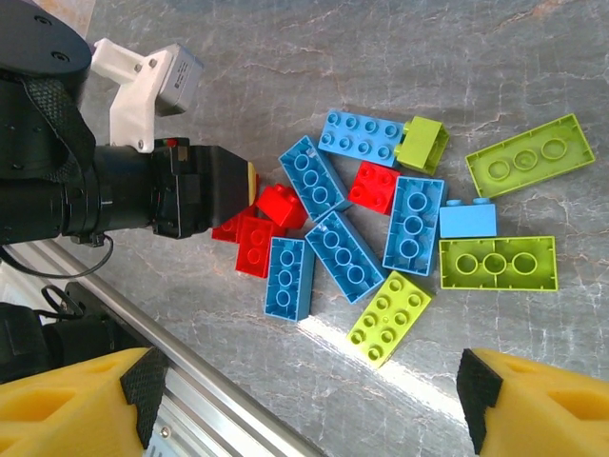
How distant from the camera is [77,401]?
6.5 centimetres

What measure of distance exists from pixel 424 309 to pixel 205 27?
35.7cm

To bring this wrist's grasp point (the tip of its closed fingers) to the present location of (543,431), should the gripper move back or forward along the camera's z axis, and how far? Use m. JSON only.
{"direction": "back", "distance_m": 0.032}

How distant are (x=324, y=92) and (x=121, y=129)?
0.16 metres

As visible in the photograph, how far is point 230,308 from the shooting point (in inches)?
13.80

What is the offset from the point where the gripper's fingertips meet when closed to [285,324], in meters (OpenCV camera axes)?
(-0.020, 0.050, 0.227)

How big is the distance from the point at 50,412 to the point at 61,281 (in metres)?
0.51

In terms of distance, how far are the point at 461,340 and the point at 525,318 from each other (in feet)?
0.14

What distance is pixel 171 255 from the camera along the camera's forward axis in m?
0.40

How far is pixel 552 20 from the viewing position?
23.7 cm

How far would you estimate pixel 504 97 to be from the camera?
0.813 feet

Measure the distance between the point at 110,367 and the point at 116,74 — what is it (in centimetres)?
22.9

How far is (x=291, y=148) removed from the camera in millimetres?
301

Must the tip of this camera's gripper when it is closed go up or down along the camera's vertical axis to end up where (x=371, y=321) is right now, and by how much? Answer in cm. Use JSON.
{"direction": "down", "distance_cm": 3.3}

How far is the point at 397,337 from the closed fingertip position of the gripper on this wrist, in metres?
0.18

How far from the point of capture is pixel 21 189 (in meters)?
0.19

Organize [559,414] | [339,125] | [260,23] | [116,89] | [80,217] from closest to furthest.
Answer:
1. [559,414]
2. [80,217]
3. [339,125]
4. [260,23]
5. [116,89]

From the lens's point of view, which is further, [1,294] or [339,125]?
[1,294]

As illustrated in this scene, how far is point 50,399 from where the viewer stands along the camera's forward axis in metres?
0.07

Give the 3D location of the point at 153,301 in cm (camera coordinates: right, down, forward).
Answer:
(-16.9, 8.3, 40.4)

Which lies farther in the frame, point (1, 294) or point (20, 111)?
point (1, 294)

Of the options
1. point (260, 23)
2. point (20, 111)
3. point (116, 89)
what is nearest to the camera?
point (20, 111)

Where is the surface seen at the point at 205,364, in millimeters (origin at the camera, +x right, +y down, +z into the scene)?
(-101, 136, 364)

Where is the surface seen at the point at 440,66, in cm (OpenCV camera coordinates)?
(9.6, -11.6, 27.0)

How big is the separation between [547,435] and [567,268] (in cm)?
20.3

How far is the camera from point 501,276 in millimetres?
227

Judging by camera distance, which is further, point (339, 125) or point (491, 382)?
point (339, 125)
